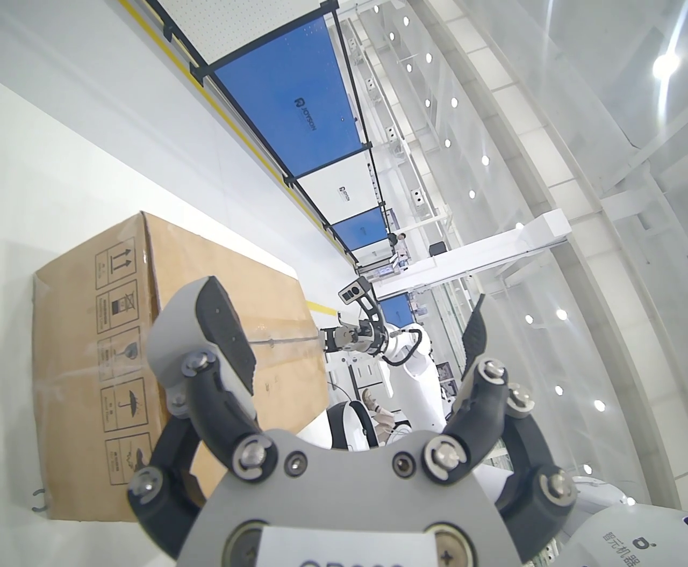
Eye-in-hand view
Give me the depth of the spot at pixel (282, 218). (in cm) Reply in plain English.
The camera sees the spot at pixel (282, 218) at a depth of 275.2 centimetres.
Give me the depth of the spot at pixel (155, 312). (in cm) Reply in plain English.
The camera sees the spot at pixel (155, 312) at a depth of 19.4 centimetres.
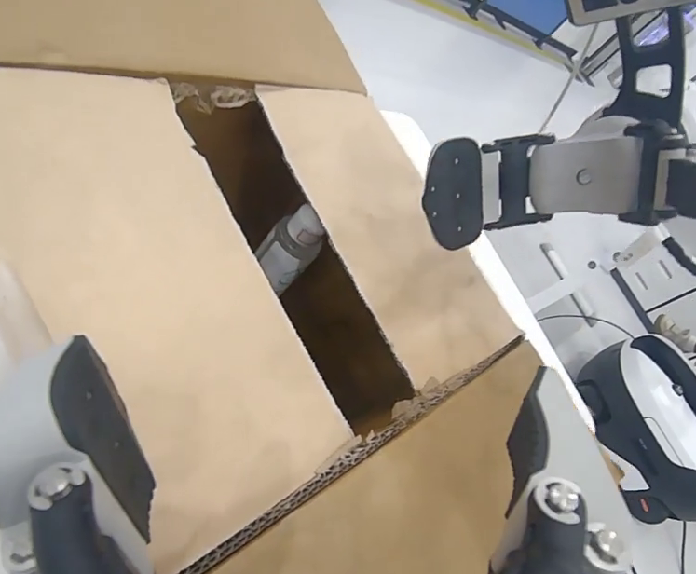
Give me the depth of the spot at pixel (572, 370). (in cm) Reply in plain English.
The camera sees the spot at pixel (572, 370) at a depth of 193.0 centimetres.
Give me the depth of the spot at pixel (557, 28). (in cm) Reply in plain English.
The camera sees the spot at pixel (557, 28) at a depth of 421.7 centimetres.
